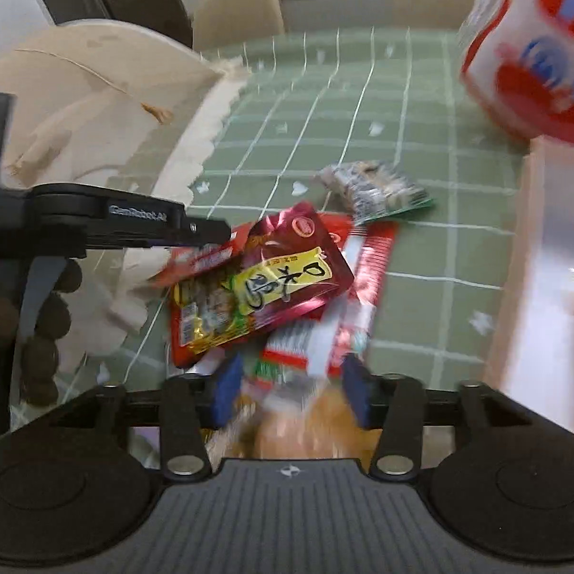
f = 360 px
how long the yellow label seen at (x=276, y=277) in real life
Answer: 58 millimetres
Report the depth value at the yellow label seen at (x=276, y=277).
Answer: 210 millimetres
